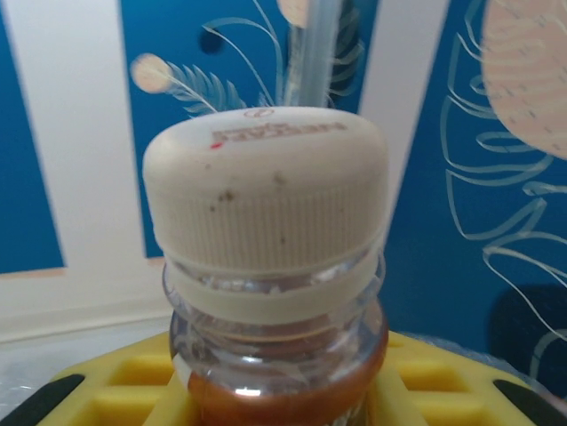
Q: What depth does the camera see the upright brown bottle seen at (267, 187) at? Answer in a sentence.
A: I'd estimate 1.9 in.
Q: What depth does the camera see the spot at (408, 276) at? Answer in a sentence.
A: I'd estimate 15.4 in.
Q: What depth does the camera see the spot at (306, 84) at? Answer in a sentence.
A: I'd estimate 21.6 in.
Q: What depth does the camera see the spot at (93, 128) at? Answer in a sentence.
A: I'd estimate 19.2 in.
Q: What depth does the camera see the spot at (333, 84) at? Answer in a sentence.
A: I'd estimate 20.4 in.
Q: What depth does the camera see the spot at (549, 182) at? Answer in a sentence.
A: I'd estimate 9.5 in.
Q: Depth check: is the spot at (424, 245) in front of the spot at (209, 70) from the camera's point of view? (yes/no)
A: yes
Q: If you stretched a string from the upright brown bottle seen at (267, 187) straight to the spot at (424, 245), how long would it be? Tell me briefly.
A: Approximately 13.8 in.
